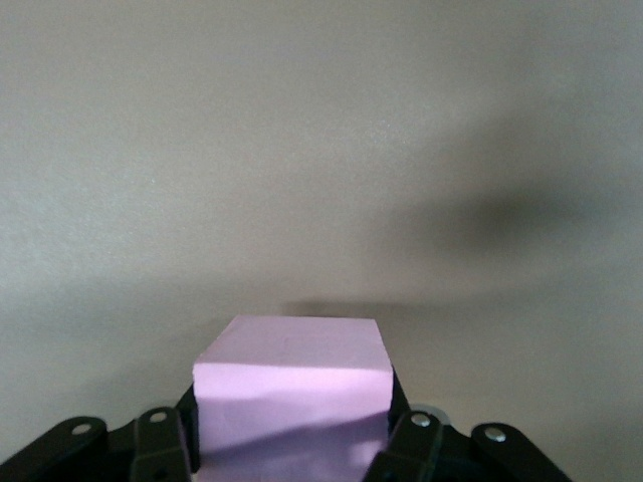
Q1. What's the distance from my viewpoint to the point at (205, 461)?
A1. 0.122 m

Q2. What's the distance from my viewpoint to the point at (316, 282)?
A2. 0.215 m

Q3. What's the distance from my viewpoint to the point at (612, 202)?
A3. 0.220 m

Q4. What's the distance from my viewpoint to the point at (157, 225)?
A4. 0.209 m

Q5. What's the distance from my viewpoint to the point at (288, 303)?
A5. 0.215 m

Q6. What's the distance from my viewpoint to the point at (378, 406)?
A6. 0.120 m

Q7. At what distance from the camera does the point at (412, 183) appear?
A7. 0.214 m

